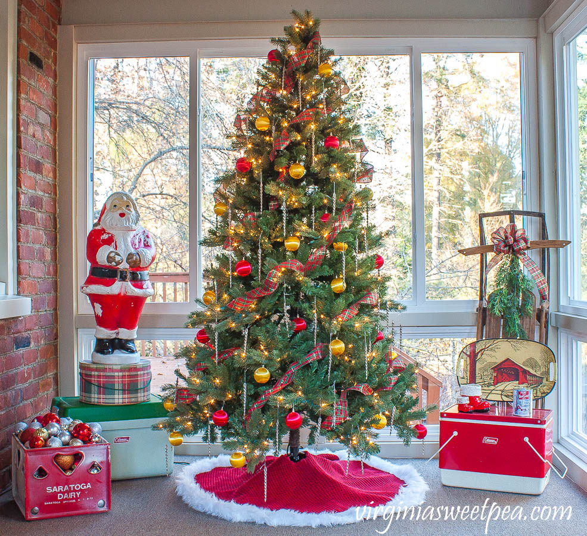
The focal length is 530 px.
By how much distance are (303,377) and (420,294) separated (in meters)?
1.17

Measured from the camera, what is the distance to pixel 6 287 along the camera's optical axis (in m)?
2.56

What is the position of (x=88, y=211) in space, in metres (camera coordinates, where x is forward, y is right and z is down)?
(3.11, -1.21, -0.34)

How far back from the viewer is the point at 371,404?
7.23ft

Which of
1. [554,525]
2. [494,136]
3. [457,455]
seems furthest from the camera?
[494,136]

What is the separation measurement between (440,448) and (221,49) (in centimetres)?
250

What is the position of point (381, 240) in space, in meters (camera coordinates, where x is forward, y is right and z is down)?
(2.39, 0.40, -0.13)

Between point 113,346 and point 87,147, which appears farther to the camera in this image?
point 87,147

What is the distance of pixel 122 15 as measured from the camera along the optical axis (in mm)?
3094

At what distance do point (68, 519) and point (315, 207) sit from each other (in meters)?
1.68

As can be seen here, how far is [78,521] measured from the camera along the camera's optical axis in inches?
85.9

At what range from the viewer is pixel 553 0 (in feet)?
9.60

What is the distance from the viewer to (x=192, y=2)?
308 cm

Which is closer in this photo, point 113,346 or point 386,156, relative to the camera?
point 113,346

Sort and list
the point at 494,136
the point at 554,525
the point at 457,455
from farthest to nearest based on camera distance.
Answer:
1. the point at 494,136
2. the point at 457,455
3. the point at 554,525

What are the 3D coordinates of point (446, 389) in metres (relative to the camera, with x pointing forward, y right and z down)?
(3.11, 0.90, 0.72)

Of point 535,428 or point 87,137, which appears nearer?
point 535,428

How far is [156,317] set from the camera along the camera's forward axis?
3.06 meters

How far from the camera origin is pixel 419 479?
2.56m

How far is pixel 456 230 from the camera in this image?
3104 mm

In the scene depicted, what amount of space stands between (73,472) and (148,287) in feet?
2.96

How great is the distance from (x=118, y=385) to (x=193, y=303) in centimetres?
66

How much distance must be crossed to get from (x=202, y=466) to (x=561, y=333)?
2.09 metres
